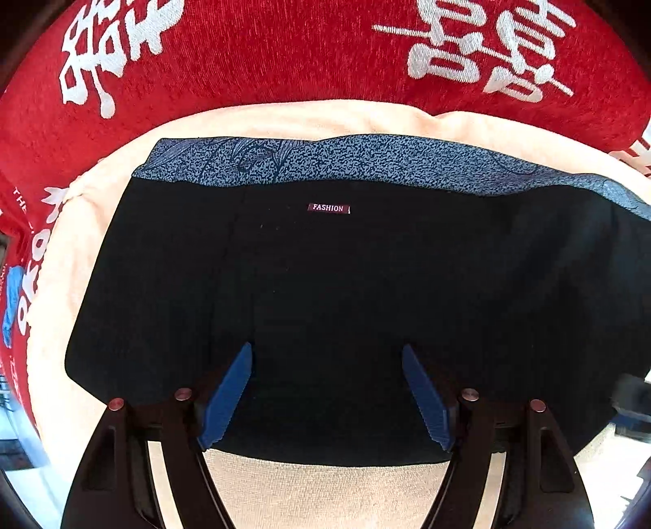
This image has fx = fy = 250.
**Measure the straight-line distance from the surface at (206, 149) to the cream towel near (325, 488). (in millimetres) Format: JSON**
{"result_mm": 231}

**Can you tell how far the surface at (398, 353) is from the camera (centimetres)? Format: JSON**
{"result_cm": 11.9}

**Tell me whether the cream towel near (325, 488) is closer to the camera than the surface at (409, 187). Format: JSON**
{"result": true}

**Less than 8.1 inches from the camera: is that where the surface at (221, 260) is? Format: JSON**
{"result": true}

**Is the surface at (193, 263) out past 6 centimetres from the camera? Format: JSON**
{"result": true}

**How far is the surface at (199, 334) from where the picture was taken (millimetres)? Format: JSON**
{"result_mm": 125}

